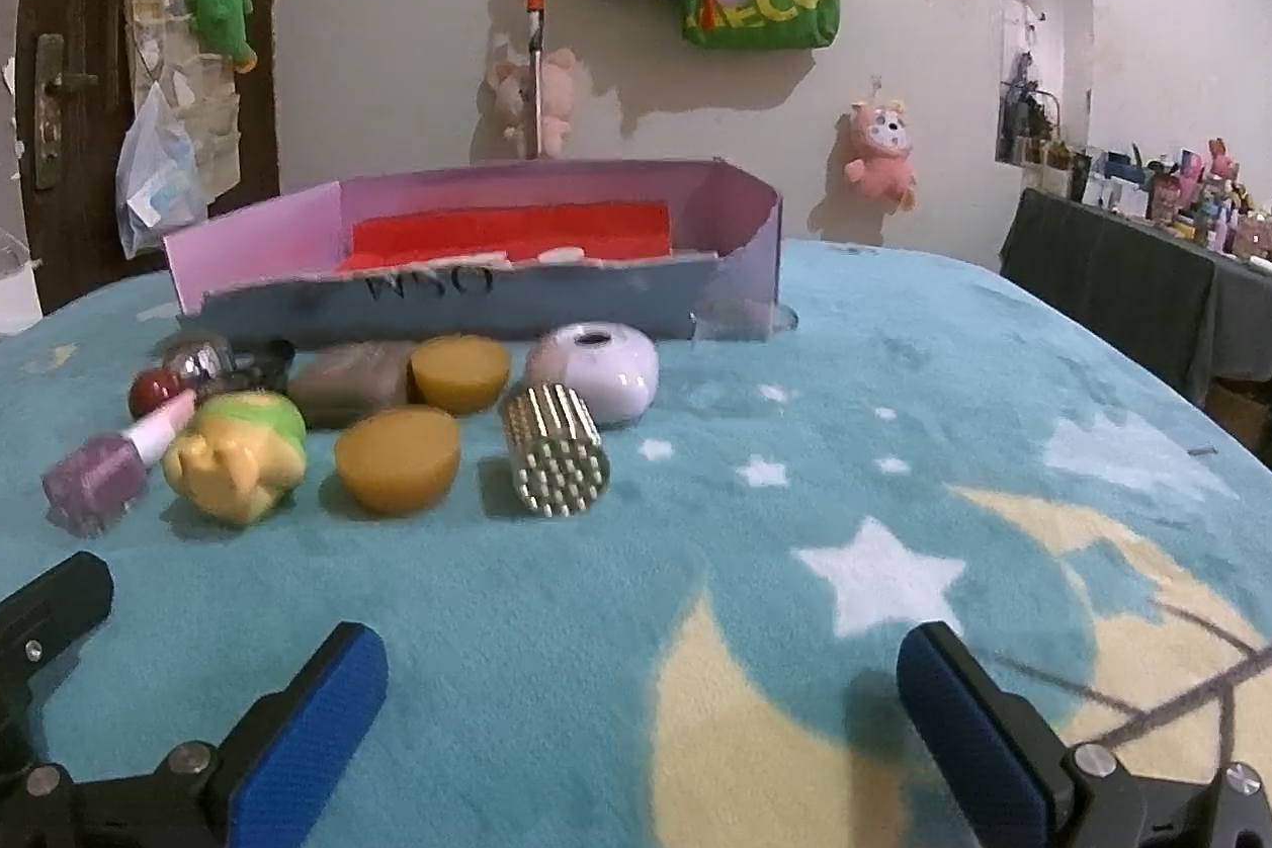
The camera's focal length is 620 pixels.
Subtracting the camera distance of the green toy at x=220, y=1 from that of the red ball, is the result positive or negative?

Negative.

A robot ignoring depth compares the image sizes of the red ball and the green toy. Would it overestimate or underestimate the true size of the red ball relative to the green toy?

Overestimate.

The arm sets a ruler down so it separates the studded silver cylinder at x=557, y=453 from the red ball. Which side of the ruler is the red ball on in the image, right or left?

Left.

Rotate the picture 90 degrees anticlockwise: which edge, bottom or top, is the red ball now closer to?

Bottom.

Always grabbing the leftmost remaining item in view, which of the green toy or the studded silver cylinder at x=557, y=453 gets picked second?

The studded silver cylinder.

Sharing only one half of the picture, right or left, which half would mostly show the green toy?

Left.

